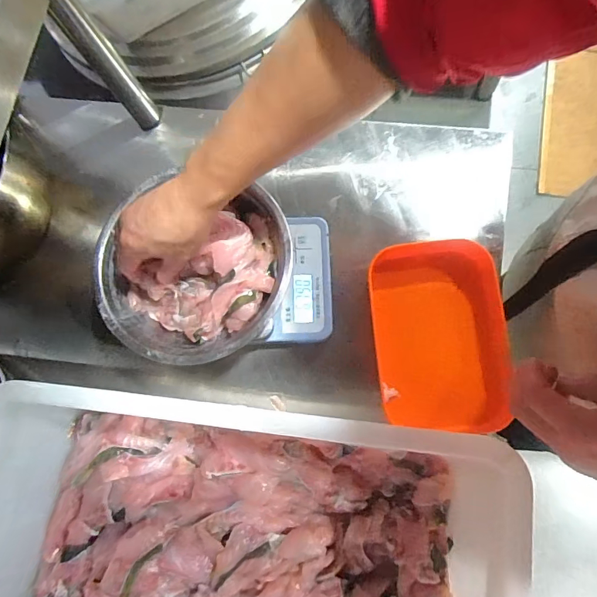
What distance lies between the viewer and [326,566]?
443 mm

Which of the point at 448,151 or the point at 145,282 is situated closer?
the point at 145,282

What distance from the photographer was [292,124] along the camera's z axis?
32.9 centimetres

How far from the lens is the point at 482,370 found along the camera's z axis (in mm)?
485

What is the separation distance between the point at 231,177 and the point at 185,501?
13.15 inches

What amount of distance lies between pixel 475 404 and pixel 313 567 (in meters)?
0.25

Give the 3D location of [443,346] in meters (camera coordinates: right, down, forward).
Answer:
(0.174, 0.058, 0.499)

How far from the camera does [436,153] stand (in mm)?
557

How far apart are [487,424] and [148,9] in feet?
2.32

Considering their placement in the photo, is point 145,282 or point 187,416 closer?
point 187,416

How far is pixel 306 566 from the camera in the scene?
44.3 cm

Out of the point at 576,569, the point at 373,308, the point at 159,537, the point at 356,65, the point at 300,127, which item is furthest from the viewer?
the point at 576,569

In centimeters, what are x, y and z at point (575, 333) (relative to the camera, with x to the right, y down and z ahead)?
(26.5, 3.3, 39.8)

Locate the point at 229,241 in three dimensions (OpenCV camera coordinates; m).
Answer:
(-0.076, -0.062, 0.454)

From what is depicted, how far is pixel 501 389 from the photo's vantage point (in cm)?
47.5

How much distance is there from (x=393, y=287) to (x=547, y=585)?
118.2 centimetres

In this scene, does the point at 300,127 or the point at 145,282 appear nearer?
the point at 300,127

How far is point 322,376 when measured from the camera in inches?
28.01

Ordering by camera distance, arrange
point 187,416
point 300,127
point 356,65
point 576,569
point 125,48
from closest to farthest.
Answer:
1. point 356,65
2. point 300,127
3. point 187,416
4. point 125,48
5. point 576,569

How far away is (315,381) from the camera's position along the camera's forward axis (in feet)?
2.31

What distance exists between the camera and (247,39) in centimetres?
64.5

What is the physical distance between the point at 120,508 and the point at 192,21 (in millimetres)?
673

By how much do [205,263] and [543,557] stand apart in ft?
4.28
